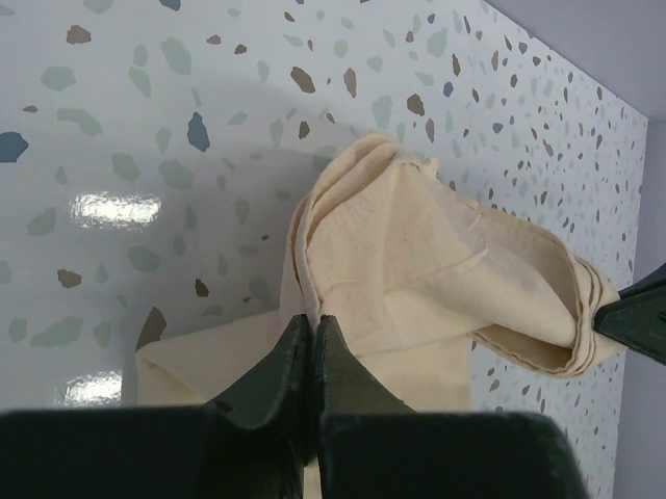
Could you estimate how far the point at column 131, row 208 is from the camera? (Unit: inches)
8.5 in

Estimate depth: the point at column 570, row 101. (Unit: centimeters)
52.5 cm

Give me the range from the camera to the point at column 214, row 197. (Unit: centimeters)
24.4 cm

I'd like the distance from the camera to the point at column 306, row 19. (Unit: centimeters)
27.3 cm

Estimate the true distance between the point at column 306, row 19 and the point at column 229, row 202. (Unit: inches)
5.4 in

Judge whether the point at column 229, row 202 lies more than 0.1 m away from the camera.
yep

